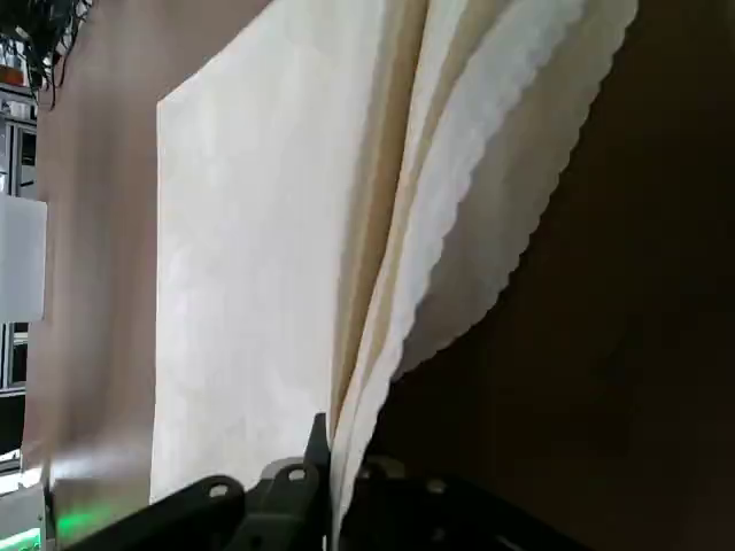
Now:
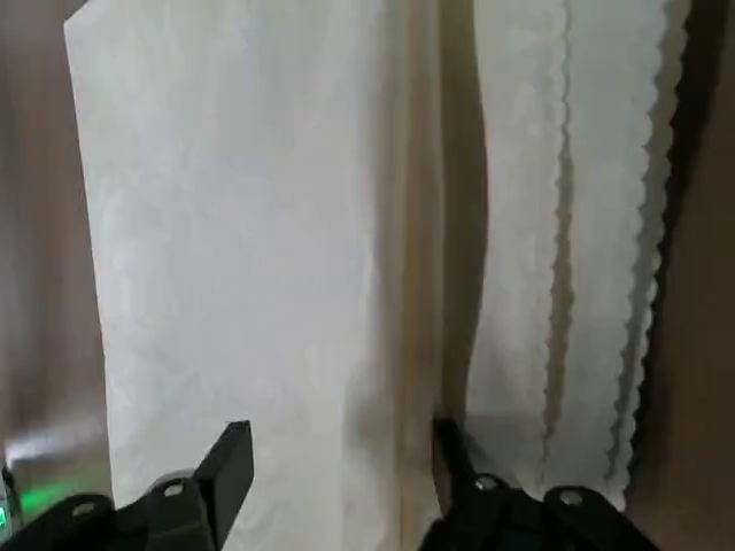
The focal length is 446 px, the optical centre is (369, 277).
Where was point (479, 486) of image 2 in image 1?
on the gripper
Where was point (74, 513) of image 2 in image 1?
on the gripper
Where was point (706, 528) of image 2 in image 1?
out of view
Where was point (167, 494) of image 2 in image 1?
on the gripper
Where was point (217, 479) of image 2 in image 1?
on the gripper
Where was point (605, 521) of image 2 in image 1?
on the gripper
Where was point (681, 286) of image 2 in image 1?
out of view
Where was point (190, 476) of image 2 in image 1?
on the gripper
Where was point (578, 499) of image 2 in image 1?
on the gripper
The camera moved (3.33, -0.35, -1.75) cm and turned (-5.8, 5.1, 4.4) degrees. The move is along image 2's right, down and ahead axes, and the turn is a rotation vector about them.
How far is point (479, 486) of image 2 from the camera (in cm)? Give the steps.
Match in image 1: it moves with the camera, so can't triangulate
Depth by eye: about 10.1 cm
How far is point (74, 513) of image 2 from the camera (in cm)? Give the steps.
Match in image 1: it moves with the camera, so can't triangulate
Depth by eye: about 9.4 cm
